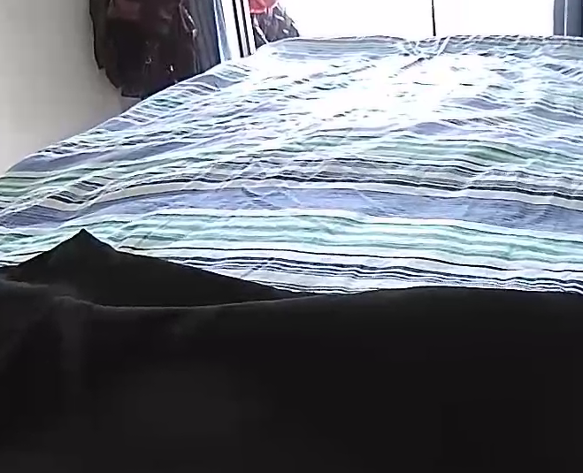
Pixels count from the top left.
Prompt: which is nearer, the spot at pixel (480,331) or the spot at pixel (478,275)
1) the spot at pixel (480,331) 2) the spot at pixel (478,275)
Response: 1) the spot at pixel (480,331)

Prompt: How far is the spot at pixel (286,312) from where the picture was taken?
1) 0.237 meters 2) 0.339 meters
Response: 1) 0.237 meters

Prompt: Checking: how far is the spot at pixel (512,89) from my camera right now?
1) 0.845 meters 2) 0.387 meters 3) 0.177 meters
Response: 1) 0.845 meters

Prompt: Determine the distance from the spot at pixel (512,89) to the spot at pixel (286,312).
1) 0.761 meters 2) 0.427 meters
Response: 1) 0.761 meters

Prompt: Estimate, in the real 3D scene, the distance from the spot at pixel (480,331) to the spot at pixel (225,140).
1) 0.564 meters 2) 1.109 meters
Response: 1) 0.564 meters

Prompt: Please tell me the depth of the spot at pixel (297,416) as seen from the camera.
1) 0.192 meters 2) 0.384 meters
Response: 1) 0.192 meters

